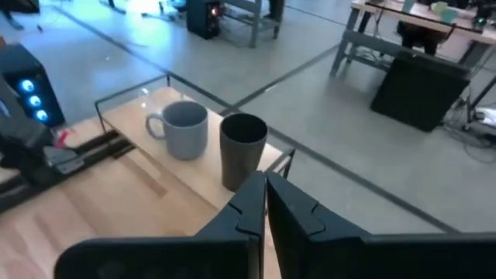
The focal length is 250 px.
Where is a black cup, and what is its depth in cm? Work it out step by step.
Pixel: (243, 128)
Edges: (221, 152), (262, 152)
Apparent size = 262 - 221 = 41 px
True size ≈ 6.5 cm
Distance = focal length · true size / apparent size = 250 · 6.5 / 41 = 39.6 cm
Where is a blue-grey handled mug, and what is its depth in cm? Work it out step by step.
Pixel: (183, 117)
Edges: (176, 101), (176, 158)
Apparent size = 158 - 101 = 57 px
True size ≈ 11.1 cm
Distance = focal length · true size / apparent size = 250 · 11.1 / 57 = 48.7 cm
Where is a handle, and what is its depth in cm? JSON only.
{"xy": [152, 116], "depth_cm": 54.2}
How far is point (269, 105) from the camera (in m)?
2.482
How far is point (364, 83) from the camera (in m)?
3.000
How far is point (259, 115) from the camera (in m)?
2.345
